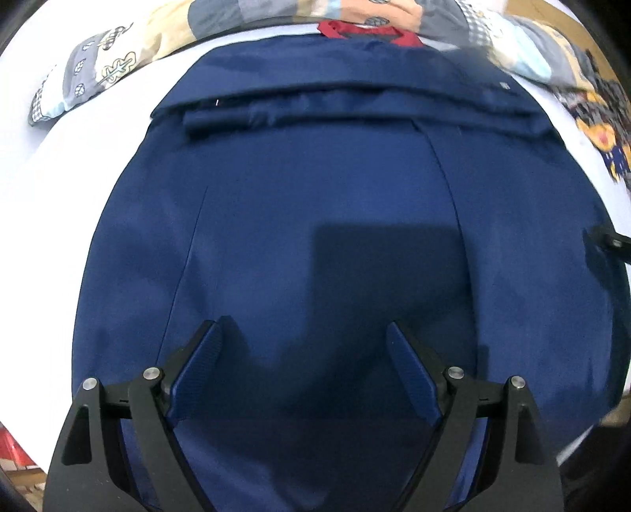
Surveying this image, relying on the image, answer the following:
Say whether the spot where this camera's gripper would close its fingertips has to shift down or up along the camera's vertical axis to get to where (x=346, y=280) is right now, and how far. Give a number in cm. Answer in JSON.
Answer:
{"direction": "up", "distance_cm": 2.3}

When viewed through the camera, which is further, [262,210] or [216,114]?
[216,114]

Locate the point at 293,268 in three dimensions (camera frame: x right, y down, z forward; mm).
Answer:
(-5, 6, 116)

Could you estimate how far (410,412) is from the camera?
0.089 m

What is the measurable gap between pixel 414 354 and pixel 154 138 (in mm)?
243

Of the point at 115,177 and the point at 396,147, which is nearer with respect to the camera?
the point at 396,147

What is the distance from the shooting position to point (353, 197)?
0.131 meters

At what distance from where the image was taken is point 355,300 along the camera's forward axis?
10.9 centimetres

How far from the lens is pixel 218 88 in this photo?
18.2cm

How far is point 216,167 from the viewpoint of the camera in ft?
0.475

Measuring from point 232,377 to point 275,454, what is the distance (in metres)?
0.044

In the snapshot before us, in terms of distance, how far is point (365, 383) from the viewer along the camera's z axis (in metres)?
0.097

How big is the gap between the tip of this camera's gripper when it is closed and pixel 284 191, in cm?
7.3

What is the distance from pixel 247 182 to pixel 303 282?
0.230 ft

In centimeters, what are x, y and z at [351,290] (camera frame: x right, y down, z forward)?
(2.2, 1.6, 11.1)

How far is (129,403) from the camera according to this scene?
0.172 ft

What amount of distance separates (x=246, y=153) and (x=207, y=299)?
99 millimetres

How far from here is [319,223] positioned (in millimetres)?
125

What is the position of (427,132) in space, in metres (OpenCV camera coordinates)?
(0.096, -0.096, 0.153)

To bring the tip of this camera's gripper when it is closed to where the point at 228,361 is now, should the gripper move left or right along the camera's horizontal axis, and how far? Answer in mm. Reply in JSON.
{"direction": "left", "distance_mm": 36}

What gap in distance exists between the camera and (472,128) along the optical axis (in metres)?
0.159

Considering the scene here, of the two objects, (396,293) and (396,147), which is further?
(396,147)

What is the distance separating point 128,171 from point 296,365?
0.190m

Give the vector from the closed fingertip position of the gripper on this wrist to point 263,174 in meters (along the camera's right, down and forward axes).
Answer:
(-0.025, -0.084, 0.010)

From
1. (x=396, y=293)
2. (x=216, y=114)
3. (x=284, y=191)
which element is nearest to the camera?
(x=396, y=293)

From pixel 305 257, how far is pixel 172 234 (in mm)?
77

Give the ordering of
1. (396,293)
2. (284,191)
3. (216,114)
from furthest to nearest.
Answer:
(216,114) → (284,191) → (396,293)
